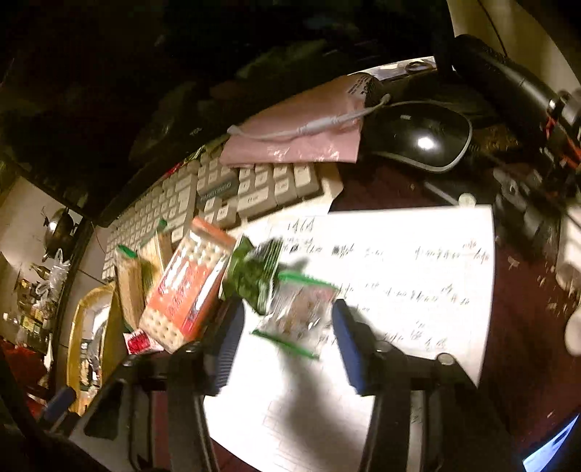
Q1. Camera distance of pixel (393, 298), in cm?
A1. It's roughly 10.6 centimetres from the lens.

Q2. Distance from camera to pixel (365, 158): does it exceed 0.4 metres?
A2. Nope

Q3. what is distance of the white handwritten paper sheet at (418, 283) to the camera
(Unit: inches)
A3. Roughly 4.0 inches from the viewpoint.

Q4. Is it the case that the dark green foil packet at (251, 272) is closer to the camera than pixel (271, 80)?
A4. Yep

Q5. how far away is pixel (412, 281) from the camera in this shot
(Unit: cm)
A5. I'd estimate 10.4 centimetres.

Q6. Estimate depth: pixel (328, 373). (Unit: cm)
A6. Somewhere near 10.6 centimetres.

